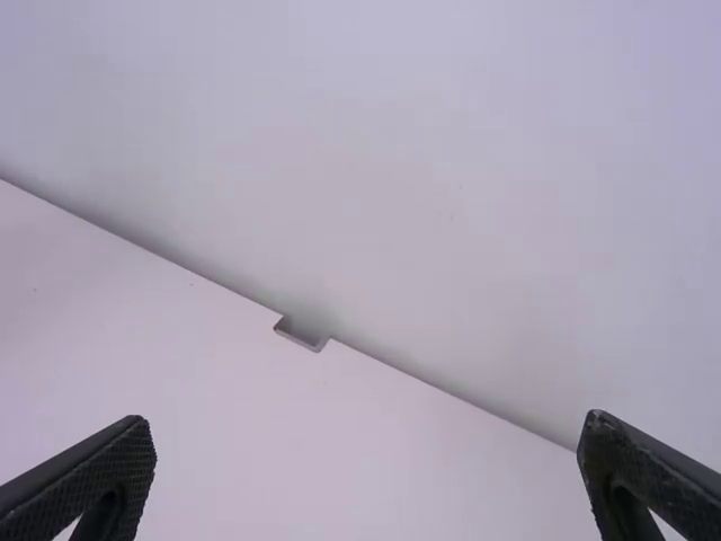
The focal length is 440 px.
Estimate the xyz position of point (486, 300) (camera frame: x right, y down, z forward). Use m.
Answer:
(0.128, 0.025, 0.457)

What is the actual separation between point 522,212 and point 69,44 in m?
0.543

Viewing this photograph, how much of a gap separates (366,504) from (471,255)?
9.88 inches

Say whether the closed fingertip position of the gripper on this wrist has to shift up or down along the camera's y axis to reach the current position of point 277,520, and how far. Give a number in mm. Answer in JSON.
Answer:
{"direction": "down", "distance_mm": 166}

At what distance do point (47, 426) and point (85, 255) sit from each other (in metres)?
0.252

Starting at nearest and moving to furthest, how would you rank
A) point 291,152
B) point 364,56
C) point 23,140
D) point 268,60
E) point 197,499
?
point 197,499 → point 364,56 → point 268,60 → point 291,152 → point 23,140

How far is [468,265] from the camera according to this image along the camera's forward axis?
44.8 centimetres

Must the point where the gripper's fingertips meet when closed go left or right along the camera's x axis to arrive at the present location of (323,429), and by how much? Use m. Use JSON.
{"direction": "left", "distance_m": 0.038}

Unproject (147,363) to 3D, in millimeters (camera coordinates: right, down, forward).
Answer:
(-221, 90, 453)

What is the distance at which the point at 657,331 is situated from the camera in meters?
0.404

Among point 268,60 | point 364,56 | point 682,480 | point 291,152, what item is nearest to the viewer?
point 682,480

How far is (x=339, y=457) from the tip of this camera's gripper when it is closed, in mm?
350

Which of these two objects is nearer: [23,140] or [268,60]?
[268,60]

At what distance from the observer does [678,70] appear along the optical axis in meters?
0.314

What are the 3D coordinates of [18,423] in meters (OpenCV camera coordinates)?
(-0.295, 0.127, 0.376)

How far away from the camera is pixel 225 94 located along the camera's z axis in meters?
0.464

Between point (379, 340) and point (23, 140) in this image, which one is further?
point (23, 140)

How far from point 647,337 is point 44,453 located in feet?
1.769

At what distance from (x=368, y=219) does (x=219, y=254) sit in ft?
0.744

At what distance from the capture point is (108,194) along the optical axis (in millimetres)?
609

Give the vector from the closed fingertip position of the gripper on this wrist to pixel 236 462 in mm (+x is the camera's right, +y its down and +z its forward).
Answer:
(-113, 132, 297)

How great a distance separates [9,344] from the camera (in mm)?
434

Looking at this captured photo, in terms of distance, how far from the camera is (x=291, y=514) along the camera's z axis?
366 millimetres

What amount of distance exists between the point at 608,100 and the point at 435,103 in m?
0.136

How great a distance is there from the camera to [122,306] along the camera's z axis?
506mm

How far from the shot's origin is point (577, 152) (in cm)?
36.2

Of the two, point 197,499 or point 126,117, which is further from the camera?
point 126,117
